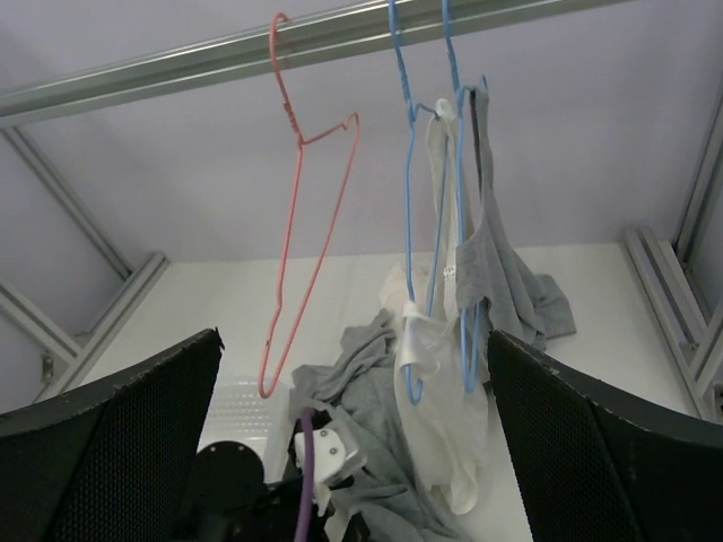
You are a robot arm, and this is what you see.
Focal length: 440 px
Need the closer of the spot at (528,186) and the spot at (643,488) to the camera. spot at (643,488)
How far does the camera sit from the spot at (381,71) (cm)? Just the number. 65.7
Distance, the spot at (282,317) to the spot at (381,71) (cm)? Just the number. 46.4
Tell me the distance from the camera to the spot at (272,282). Answer in cm. Just the number. 92.6
Please give distance of the spot at (272,282) from the spot at (304,150). Answer in cm. Just the number. 29.1
Not the pixel distance, the real one: how far is the spot at (528,186) from the spot at (643,488) (cm)? Just the number. 73.8
what is distance of the spot at (282,317) to the camera
Answer in cm. Just the number. 84.5
Less than 30 centimetres from the camera: is that where the spot at (429,451) is? Answer yes or no. no
